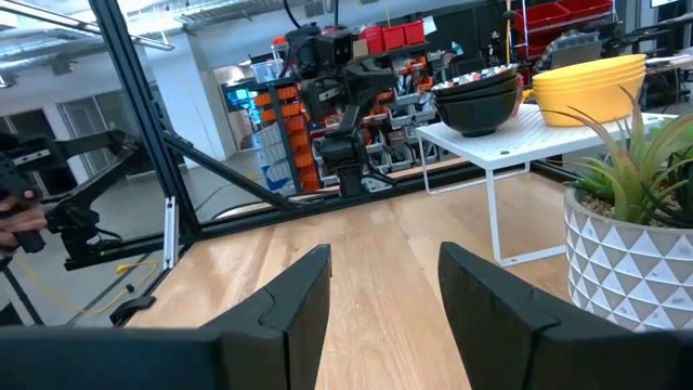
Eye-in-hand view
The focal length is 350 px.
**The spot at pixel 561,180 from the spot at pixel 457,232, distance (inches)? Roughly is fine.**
10 inches

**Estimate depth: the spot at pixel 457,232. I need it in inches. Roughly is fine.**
21 inches

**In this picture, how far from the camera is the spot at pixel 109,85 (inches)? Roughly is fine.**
155 inches

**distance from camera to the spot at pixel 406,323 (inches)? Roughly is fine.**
14 inches

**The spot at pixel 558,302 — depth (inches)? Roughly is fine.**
3 inches

